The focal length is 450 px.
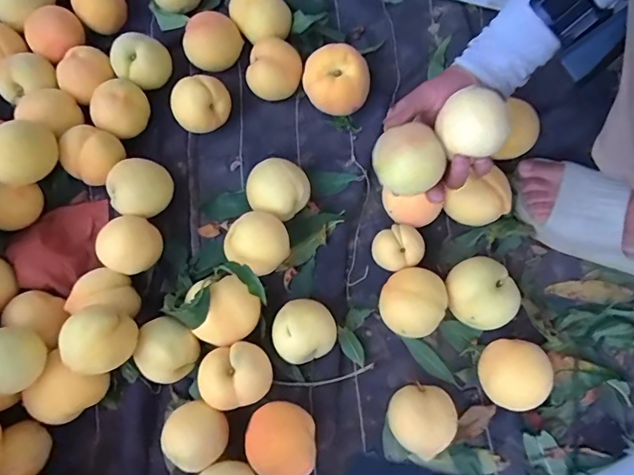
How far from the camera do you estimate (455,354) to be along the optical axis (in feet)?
1.697

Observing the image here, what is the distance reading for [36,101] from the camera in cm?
52.4

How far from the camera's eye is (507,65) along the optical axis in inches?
16.48

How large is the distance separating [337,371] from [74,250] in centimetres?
33.5

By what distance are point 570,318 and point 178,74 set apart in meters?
0.573

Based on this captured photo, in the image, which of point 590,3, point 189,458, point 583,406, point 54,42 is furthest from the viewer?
point 54,42

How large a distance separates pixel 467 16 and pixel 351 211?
1.043ft

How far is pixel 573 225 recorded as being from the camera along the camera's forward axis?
1.698 feet

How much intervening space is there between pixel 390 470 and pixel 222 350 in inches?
8.37

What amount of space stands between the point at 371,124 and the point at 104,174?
326 millimetres

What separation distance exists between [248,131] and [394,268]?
25.5 centimetres

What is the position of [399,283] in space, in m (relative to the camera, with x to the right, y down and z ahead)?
(0.091, 0.051, 0.498)

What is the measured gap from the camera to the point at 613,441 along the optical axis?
49.8 centimetres

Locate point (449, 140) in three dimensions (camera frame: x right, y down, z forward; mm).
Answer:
(119, -86, 402)

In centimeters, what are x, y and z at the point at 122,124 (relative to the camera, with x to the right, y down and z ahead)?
(-23.1, -13.4, 53.4)

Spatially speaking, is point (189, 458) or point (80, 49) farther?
point (80, 49)

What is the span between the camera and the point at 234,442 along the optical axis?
0.477m

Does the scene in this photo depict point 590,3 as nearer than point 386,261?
Yes

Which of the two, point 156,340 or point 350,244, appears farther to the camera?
point 350,244

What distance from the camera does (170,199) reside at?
531 mm

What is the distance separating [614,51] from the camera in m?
0.376

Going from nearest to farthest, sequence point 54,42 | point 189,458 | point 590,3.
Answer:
point 590,3
point 189,458
point 54,42

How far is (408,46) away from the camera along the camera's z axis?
23.71 inches
